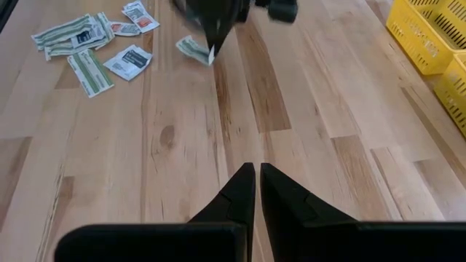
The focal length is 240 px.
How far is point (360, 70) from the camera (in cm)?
35.6
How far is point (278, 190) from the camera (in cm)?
7.6
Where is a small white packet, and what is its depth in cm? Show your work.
Location: (128, 64)
Edge pixels: (115, 73), (145, 51)
Size in pixels = sqrt((145 - 115)^2 + (73 - 51)^2) = 37 px
True size: about 5.5 cm
Distance from the camera = focal length * true size / size in pixels = 240 * 5.5 / 37 = 35.7 cm
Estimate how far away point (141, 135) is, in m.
0.280
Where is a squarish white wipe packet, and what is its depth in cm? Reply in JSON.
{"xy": [135, 11], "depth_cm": 39.4}
